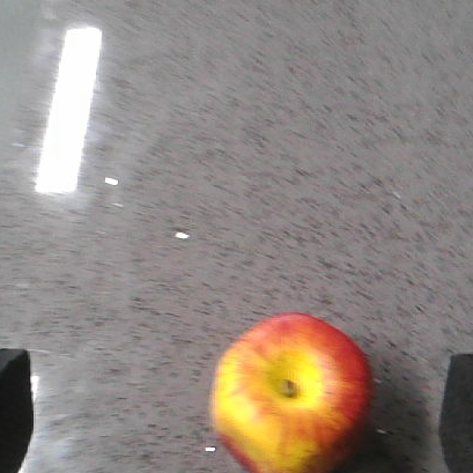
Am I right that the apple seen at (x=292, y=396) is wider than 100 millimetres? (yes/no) no
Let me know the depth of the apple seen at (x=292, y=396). approximately 0.229 metres
